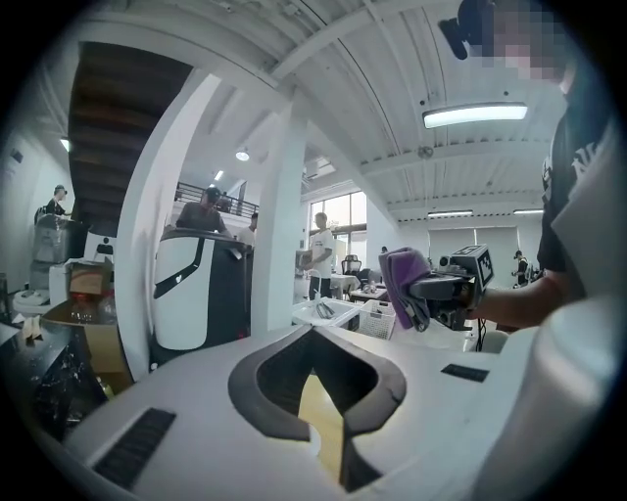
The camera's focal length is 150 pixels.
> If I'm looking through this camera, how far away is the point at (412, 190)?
I'd say 2.70 m.
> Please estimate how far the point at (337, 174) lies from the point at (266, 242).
That's roughly 5.75 m.
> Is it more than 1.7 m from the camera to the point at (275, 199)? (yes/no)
No
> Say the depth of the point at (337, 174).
Maybe 5.54 m.
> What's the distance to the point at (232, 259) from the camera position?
Estimated at 0.97 m.
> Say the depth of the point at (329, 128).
It's about 1.38 m away.
